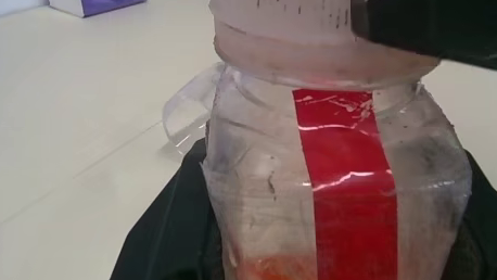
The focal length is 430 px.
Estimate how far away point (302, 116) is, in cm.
6.2
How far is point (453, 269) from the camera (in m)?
0.06
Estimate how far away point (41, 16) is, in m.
0.61
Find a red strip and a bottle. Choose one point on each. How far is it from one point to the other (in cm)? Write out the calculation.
Red strip: pixel (354, 195), depth ~ 5.7 cm
Bottle: pixel (338, 172), depth ~ 5.8 cm
Gap in the image plane ~ 0.4 cm
Depth gap = 5.8 - 5.7 = 0.1 cm
Distance = sqrt(gap in the image plane**2 + depth gap**2) = sqrt(0.4**2 + 0.1**2) = 0.4 cm
